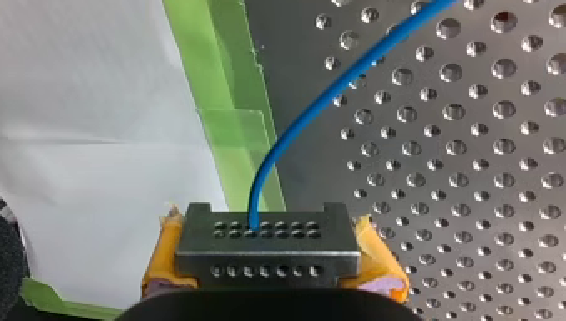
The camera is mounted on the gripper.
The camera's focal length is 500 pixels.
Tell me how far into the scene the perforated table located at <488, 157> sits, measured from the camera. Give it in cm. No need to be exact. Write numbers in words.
twenty-four centimetres

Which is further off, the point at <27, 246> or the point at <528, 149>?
the point at <27, 246>

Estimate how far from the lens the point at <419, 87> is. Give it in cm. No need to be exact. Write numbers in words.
twenty-three centimetres

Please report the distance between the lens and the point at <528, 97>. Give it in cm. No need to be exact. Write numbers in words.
twenty-two centimetres

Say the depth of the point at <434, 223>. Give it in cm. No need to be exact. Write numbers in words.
twenty-eight centimetres

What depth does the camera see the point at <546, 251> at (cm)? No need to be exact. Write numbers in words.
twenty-seven centimetres

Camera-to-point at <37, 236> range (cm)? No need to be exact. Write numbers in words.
forty-six centimetres

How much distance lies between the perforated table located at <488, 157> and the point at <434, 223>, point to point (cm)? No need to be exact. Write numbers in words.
five centimetres

